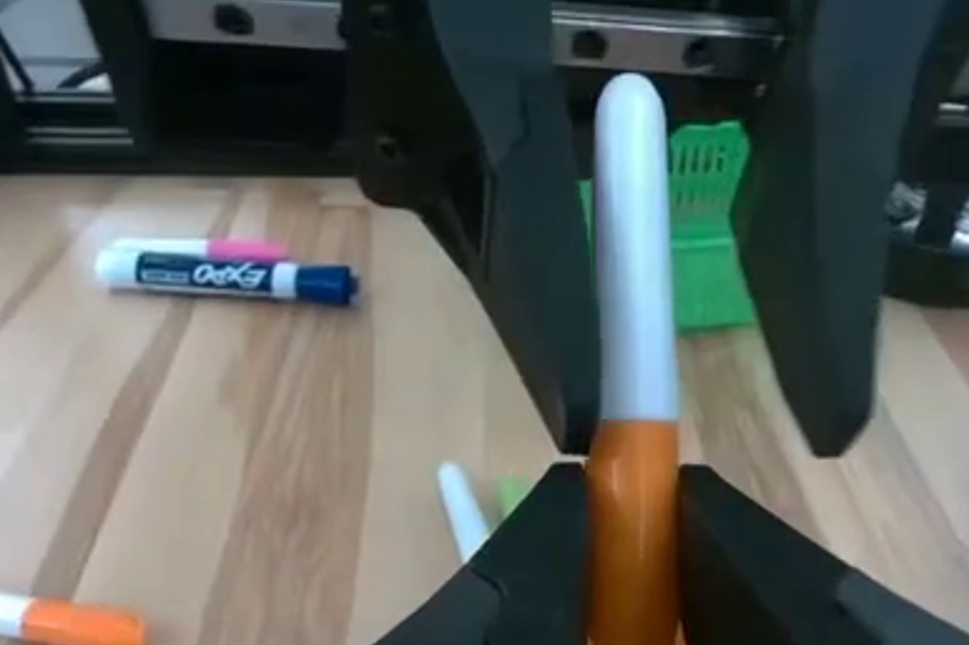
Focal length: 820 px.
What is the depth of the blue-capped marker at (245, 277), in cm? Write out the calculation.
Physical size ≈ 12.3 cm
Edge pixels: (96, 266), (358, 287)
Size in pixels = √((358 − 96)² + (287 − 266)²) = 263 px
Distance from the camera = focal length × physical size / size in pixels = 820 × 12.3 / 263 = 38.3 cm
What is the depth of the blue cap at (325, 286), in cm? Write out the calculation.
Physical size ≈ 2.9 cm
Edge pixels: (294, 286), (357, 286)
Size in pixels = 357 − 294 = 63 px
Distance from the camera = focal length × physical size / size in pixels = 820 × 2.9 / 63 = 37.7 cm
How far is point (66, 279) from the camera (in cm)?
38.9
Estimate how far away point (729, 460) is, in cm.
32.4
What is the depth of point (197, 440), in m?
0.32
